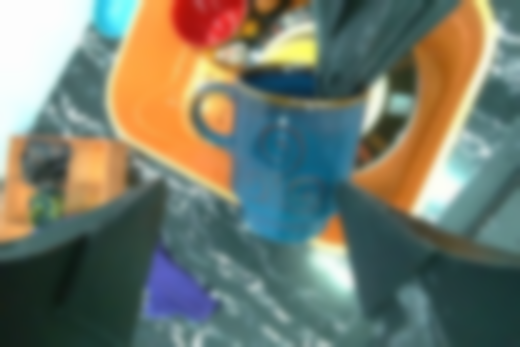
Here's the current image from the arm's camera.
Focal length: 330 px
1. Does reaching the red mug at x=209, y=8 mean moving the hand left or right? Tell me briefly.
Measured against the claw, the red mug at x=209, y=8 lies left.
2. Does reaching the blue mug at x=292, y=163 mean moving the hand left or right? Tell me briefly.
Aligning the TCP with the blue mug at x=292, y=163 requires a shift to the right.
